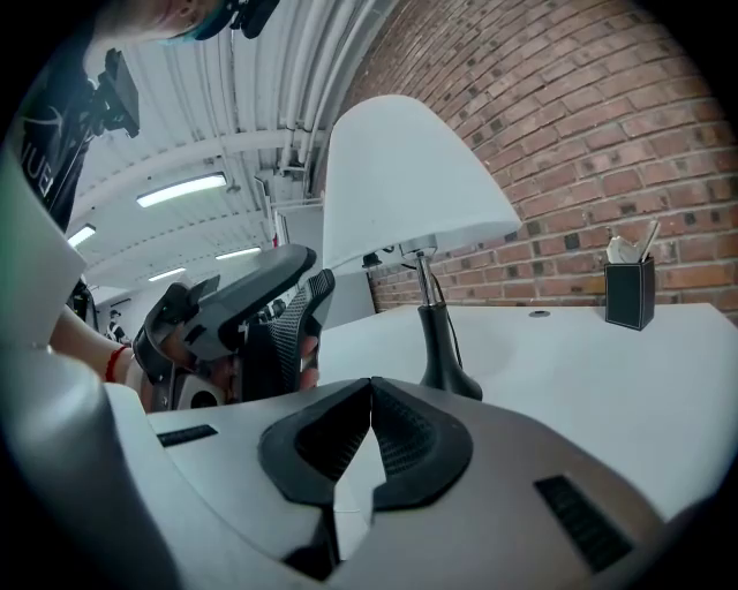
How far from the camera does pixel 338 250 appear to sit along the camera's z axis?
0.422 ft

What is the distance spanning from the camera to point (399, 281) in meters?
1.044

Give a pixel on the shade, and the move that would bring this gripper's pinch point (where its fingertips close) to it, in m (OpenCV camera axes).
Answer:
[404,174], offset (0.030, -0.131, -0.003)

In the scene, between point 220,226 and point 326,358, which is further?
point 220,226

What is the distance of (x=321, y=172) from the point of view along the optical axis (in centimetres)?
191.5

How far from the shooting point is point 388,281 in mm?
1158

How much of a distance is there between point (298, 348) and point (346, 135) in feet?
0.633

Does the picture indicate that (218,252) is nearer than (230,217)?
No

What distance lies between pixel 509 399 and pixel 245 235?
520.9 cm

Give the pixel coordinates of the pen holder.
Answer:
[629, 292]

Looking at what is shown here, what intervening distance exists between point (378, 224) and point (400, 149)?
2.54 inches

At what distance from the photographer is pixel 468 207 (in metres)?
0.090

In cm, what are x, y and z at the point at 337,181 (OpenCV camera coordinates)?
(-2.9, -9.7, 13.8)

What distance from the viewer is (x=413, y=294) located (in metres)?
0.957

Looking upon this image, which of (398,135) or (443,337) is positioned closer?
(398,135)

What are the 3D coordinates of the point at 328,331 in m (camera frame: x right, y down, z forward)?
(-0.205, 0.196, 0.820)

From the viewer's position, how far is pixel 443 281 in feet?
2.449

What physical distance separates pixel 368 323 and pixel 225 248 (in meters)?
5.237

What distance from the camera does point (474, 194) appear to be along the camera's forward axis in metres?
0.093
